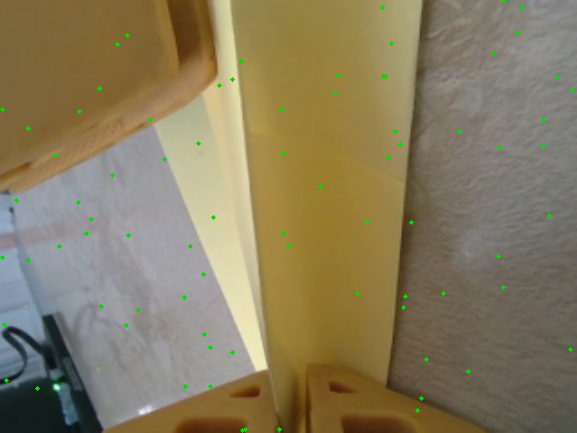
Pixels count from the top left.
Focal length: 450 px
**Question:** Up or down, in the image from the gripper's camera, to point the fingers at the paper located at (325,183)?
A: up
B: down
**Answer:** A: up

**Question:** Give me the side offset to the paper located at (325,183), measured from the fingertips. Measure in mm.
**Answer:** right by 4 millimetres

